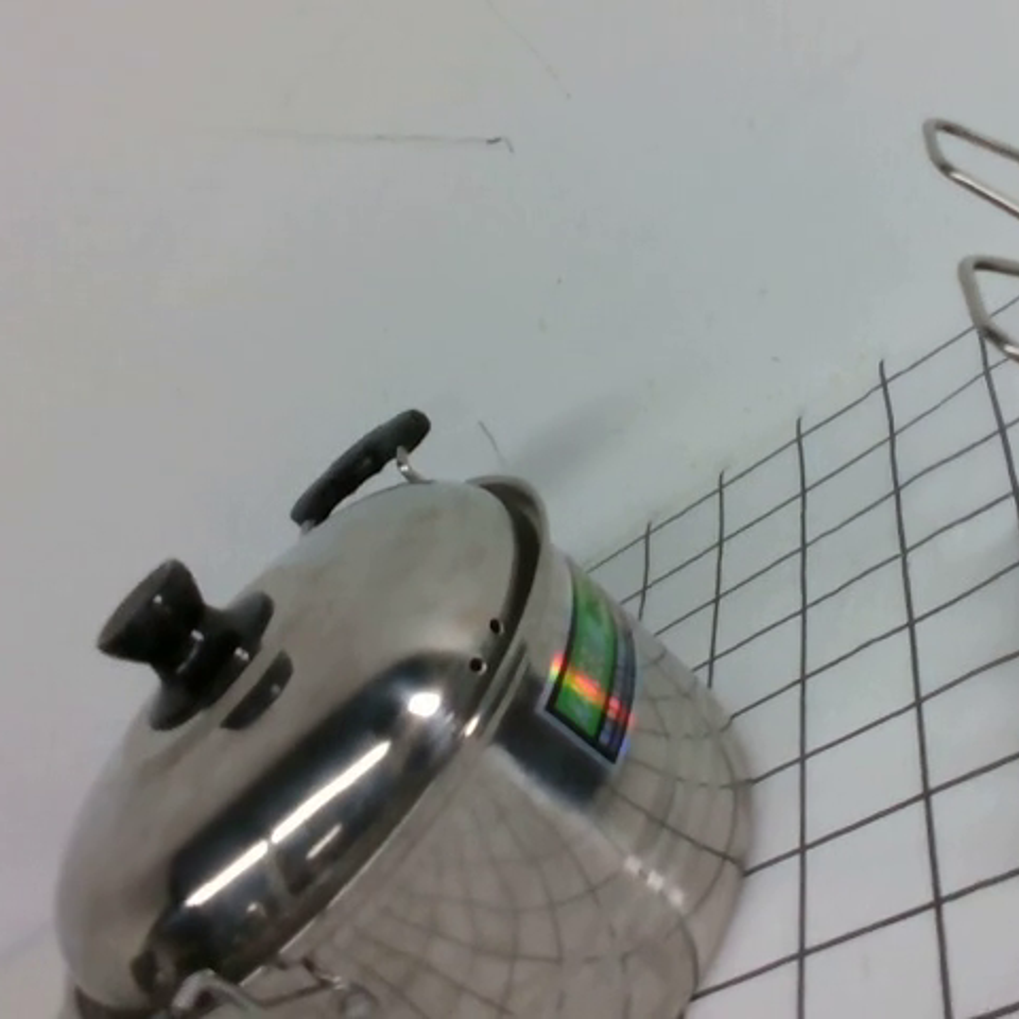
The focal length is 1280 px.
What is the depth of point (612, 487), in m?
0.663
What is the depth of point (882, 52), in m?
0.505
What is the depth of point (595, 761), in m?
0.397
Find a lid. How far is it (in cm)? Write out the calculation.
Pixel: (340, 703)
Endpoints: (63, 949), (450, 484)
Apparent size = √((450 - 63)² + (949 - 484)²) = 605 px
Real size ≈ 18.9 cm
Distance from the camera = focal length · real size / apparent size = 1280 · 18.9 / 605 = 40.0 cm
